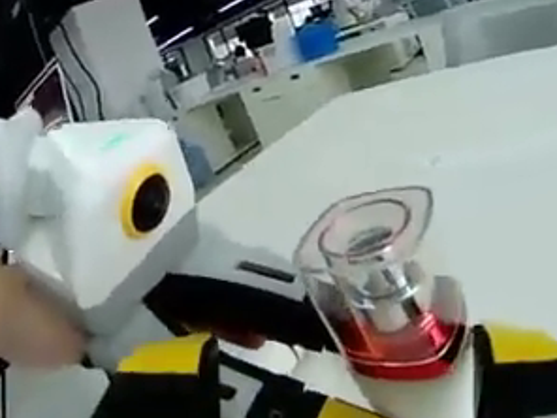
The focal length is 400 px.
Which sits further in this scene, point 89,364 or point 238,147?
point 238,147

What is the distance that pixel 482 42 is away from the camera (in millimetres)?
990

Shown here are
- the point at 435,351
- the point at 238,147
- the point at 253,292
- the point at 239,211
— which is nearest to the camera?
the point at 435,351

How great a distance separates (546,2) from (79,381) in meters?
1.297

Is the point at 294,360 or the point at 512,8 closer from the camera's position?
the point at 294,360

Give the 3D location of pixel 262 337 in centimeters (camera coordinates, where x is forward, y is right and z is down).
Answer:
(18.8, -0.9, 6.3)

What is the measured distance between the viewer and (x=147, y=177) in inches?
5.09

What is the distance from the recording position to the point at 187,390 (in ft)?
0.279

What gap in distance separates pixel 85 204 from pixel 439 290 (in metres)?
0.110

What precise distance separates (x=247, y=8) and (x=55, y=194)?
229.45 inches

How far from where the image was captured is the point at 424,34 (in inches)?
81.16

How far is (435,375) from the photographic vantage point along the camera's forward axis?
10.6 cm

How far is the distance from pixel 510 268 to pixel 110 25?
4.925m

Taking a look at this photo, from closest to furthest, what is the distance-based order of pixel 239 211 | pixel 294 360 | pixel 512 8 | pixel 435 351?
pixel 435 351 < pixel 294 360 < pixel 239 211 < pixel 512 8

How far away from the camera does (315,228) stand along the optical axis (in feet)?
0.391

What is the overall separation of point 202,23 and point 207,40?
36.0cm

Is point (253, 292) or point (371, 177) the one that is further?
point (371, 177)

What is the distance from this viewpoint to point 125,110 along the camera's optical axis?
4215mm

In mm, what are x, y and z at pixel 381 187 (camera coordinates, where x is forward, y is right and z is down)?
(508, 134, -28)

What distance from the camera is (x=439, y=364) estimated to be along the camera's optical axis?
0.104m

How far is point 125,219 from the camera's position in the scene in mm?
123

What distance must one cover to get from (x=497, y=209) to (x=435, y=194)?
0.091m

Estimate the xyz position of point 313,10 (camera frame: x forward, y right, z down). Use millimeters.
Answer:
(5055, 424, -2780)
